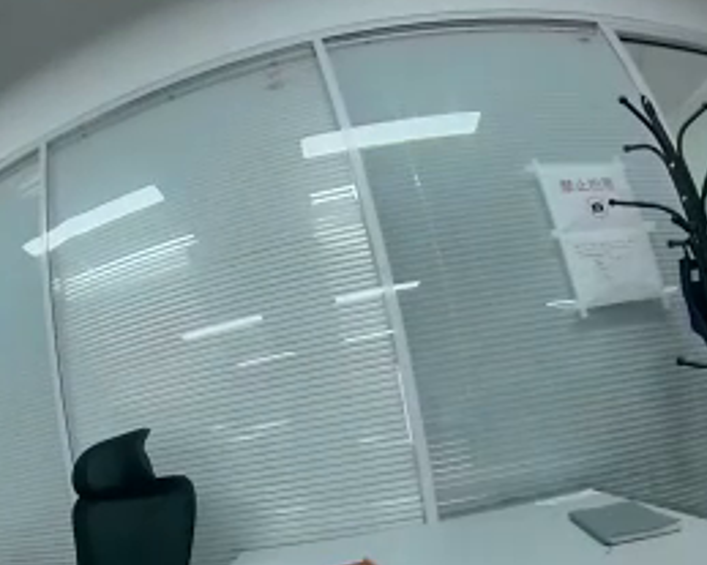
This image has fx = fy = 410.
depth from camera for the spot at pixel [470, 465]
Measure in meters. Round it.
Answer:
1.06 m
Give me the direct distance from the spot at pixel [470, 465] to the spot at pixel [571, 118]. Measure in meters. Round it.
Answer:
1.21 m
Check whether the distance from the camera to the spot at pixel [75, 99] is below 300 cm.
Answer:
Yes
